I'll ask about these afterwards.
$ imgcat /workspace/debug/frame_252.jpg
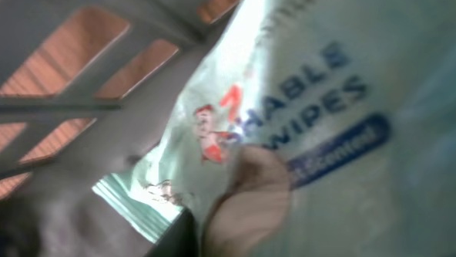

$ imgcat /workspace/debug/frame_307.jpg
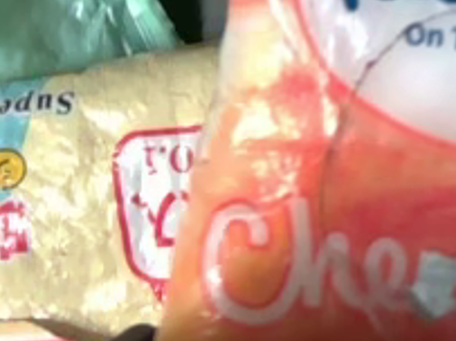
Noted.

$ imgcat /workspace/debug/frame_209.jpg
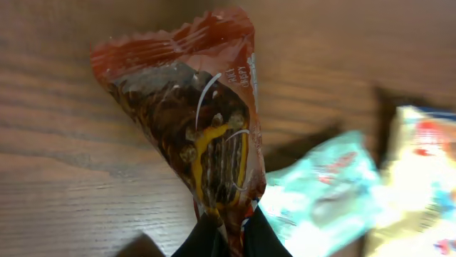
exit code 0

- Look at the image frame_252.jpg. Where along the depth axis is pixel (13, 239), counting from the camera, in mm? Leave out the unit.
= 111
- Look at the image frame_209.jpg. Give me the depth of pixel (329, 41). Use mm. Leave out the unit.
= 198
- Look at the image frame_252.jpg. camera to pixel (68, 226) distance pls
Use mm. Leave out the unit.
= 118
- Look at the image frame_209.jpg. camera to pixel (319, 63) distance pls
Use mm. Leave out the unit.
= 195
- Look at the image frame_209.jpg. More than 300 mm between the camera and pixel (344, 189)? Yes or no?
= No.
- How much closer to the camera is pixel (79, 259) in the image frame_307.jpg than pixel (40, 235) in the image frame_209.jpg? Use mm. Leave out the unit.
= 30
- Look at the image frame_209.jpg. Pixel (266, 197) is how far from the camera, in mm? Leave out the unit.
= 154
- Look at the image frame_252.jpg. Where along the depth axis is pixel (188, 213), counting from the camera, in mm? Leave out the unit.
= 86
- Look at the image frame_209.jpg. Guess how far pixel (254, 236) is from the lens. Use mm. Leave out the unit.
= 64
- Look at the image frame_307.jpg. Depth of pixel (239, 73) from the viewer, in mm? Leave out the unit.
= 70
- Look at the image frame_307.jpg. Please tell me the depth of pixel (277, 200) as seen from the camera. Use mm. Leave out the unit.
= 69
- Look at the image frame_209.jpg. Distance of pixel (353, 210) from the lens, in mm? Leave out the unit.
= 165
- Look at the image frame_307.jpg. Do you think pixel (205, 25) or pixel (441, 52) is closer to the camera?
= pixel (441, 52)
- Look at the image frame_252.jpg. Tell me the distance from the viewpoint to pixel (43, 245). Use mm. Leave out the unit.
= 117
